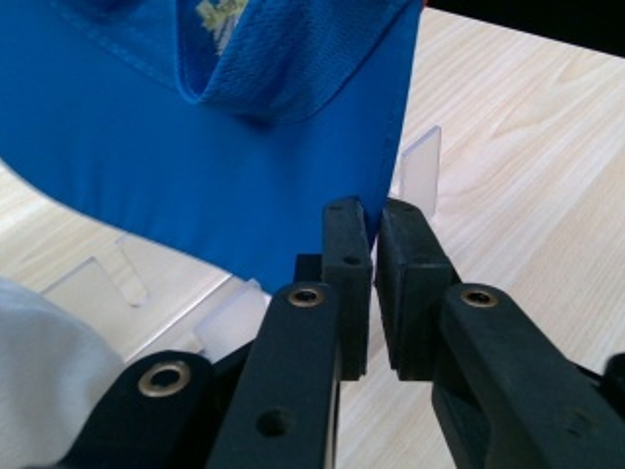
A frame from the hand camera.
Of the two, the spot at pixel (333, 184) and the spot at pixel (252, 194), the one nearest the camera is the spot at pixel (333, 184).
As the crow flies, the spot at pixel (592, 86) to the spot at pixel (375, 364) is 27.3 cm.
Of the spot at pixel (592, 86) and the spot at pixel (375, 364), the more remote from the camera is the spot at pixel (592, 86).
